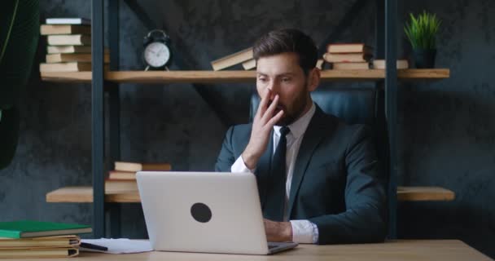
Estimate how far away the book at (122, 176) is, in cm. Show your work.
Edges: (108, 175), (135, 176)
Physical size ≈ 11.0 cm
Size in pixels = sqrt((135 - 108)^2 + (176 - 175)^2) = 27 px
Focal length ≈ 740 px
Distance = focal length * physical size / size in pixels = 740 * 11.0 / 27 = 301.5 cm
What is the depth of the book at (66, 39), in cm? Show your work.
Edges: (47, 40), (90, 39)
Physical size ≈ 17.3 cm
Size in pixels = sqrt((90 - 47)^2 + (40 - 39)^2) = 43 px
Distance = focal length * physical size / size in pixels = 740 * 17.3 / 43 = 297.7 cm
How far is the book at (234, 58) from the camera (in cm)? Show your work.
Edges: (212, 67), (253, 52)
Physical size ≈ 17.4 cm
Size in pixels = sqrt((253 - 212)^2 + (67 - 52)^2) = 44 px
Distance = focal length * physical size / size in pixels = 740 * 17.4 / 44 = 292.6 cm
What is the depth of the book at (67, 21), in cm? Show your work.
Edges: (45, 21), (90, 21)
Physical size ≈ 18.0 cm
Size in pixels = 90 - 45 = 45 px
Distance = focal length * physical size / size in pixels = 740 * 18.0 / 45 = 296.0 cm
